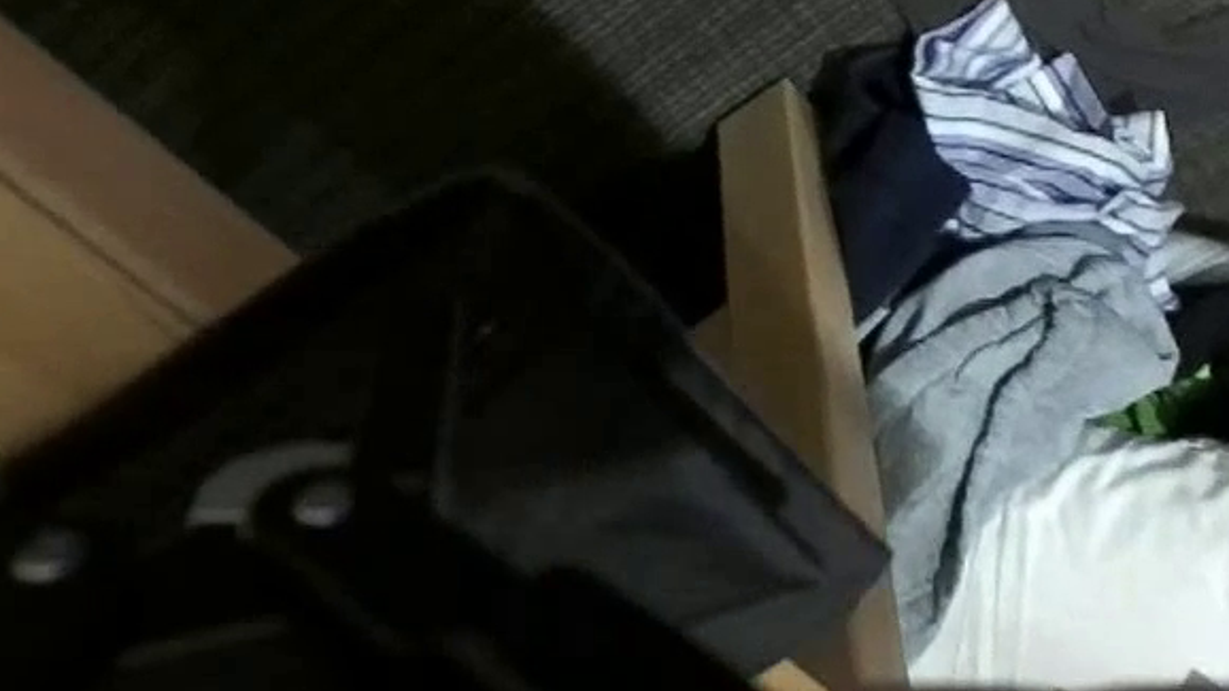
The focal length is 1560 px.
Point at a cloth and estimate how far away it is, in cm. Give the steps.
Position in the image: (1062, 162)
Edge pixels: (914, 93), (1167, 181)
Size in pixels = sqrt((1167 - 914)**2 + (181 - 93)**2) = 268 px
Physical size ~ 17.5 cm
Distance = focal length * physical size / size in pixels = 1560 * 17.5 / 268 = 101.9 cm
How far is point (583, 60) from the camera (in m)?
1.081
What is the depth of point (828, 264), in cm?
93.9
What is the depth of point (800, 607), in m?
0.244
